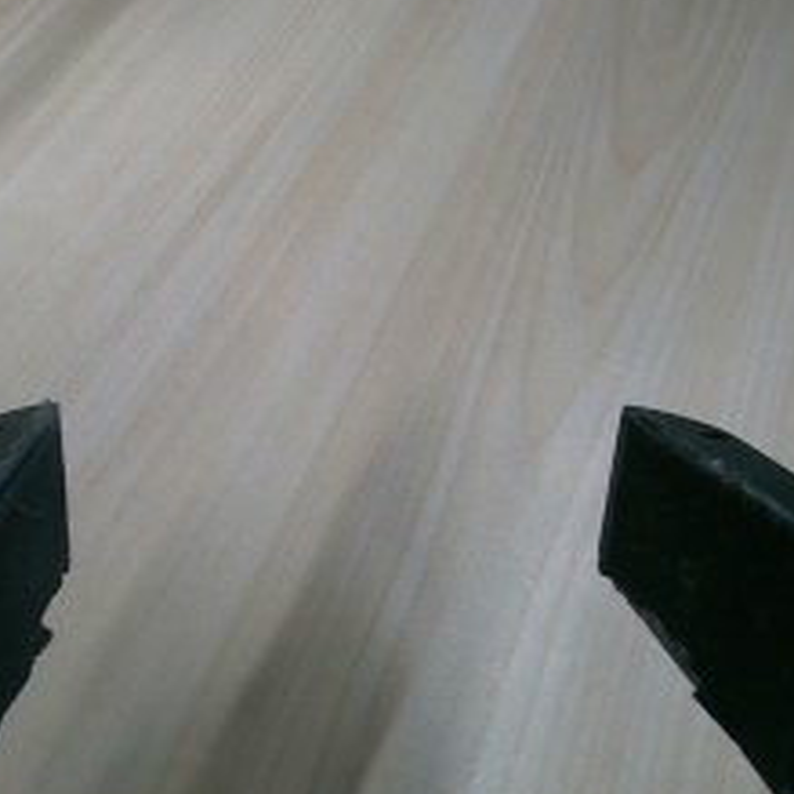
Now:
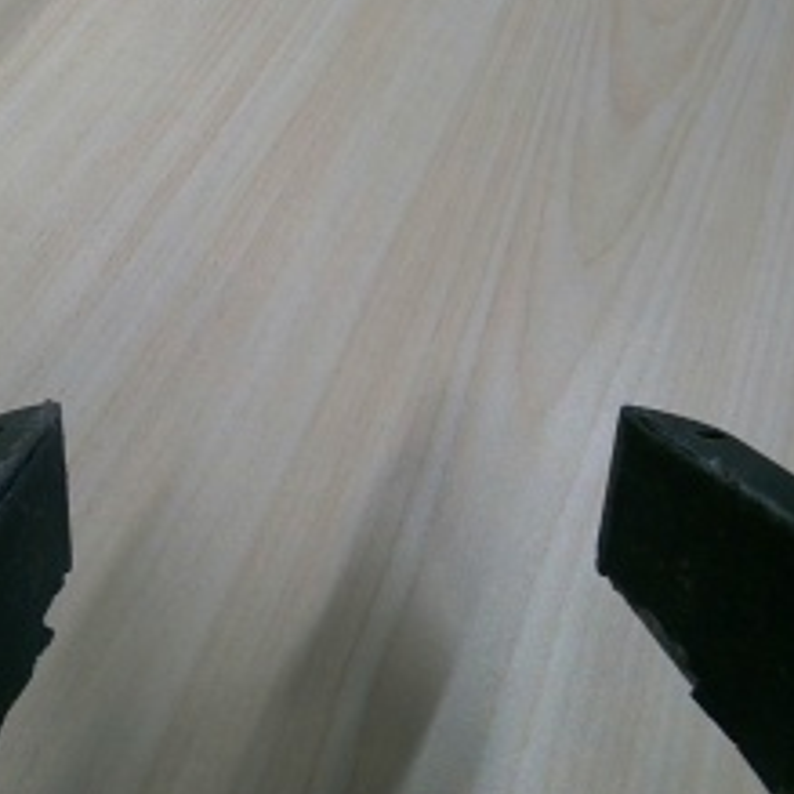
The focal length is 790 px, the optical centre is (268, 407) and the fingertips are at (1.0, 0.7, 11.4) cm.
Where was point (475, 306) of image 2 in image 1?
[480, 338]
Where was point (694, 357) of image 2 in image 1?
[686, 391]
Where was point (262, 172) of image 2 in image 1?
[285, 207]
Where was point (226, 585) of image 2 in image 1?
[242, 590]
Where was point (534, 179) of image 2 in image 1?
[539, 221]
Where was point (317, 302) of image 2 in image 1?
[333, 330]
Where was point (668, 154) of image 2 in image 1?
[666, 201]
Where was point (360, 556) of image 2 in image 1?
[368, 566]
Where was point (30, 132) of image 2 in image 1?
[71, 164]
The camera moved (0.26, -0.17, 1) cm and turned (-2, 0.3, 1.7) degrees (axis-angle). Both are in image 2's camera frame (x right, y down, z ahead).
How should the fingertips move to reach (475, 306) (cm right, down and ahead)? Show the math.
Same point in image 1: (480, 338)
Lens distortion: small
Without the rotation = (480, 338) rotated by (2, -0.3, -1.7) degrees = (474, 304)
Disparity in y = 304 - 306 = -2 px, too small to triangulate
Depth by eye ≈ 15.4 cm
Right of the camera = (x - centre x) · depth / focal length = (475 - 268) · 15.4 / 790 = 4.0 cm
Down from the camera = (y - centre y) · depth / focal length = (306 - 407) · 15.4 / 790 = -2.0 cm
Offset = (right, down, depth) - fingertips = (4.0, -2.0, 15.4) - (1.0, 0.7, 11.4) = (3.0, -2.7, 4.0) cm
Between the fingers? no
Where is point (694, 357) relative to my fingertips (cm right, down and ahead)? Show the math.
Same point in image 1: (686, 391)
Lens distortion: small
Without the rotation = (686, 391) rotated by (2, -0.3, -1.7) degrees = (680, 351)
Disparity in x = 680 - 694 = -14 px
Pixels from centre = 680 - 268 = 412 px
Depth = (focal length · move right - pixels from centre · move ahead) / disparity = (790 · 0.26 - 412 · 1) / (-14) = (205.4 - 412) / (-14) = -206.6 / (-14) = 14.8 cm
Right of the camera = (x - centre x) · depth / focal length = (694 - 268) · 14.8 / 790 = 8.0 cm
Down from the camera = (y - centre y) · depth / focal length = (357 - 407) · 14.8 / 790 = -0.9 cm
Offset = (right, down, depth) - fingertips = (8.0, -0.9, 14.8) - (1.0, 0.7, 11.4) = (7.0, -1.6, 3.4) cm
Between the fingers? no
